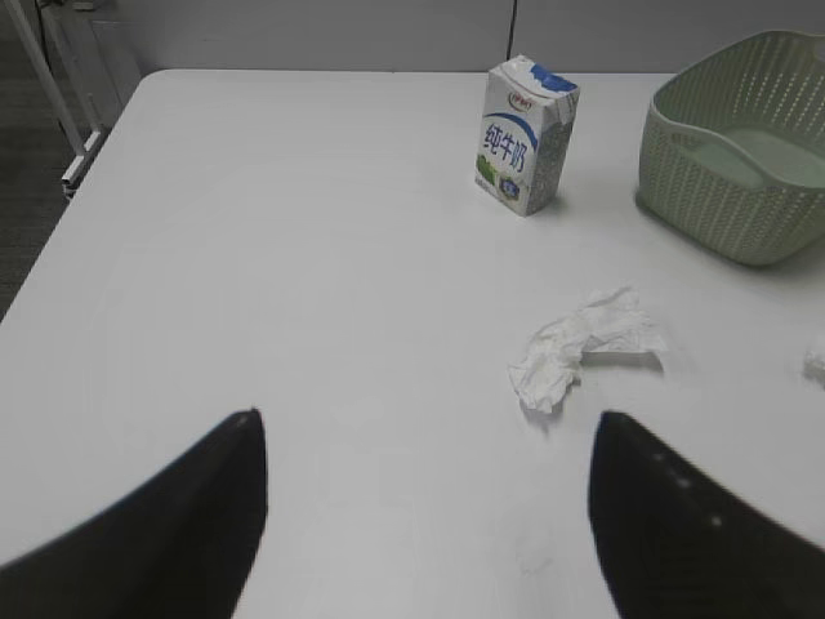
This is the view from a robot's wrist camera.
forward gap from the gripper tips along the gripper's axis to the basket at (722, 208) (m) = 0.357
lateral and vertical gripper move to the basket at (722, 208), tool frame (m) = right: 0.219, down: 0.034
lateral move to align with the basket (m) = right: 0.219
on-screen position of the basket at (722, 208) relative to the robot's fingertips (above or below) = above
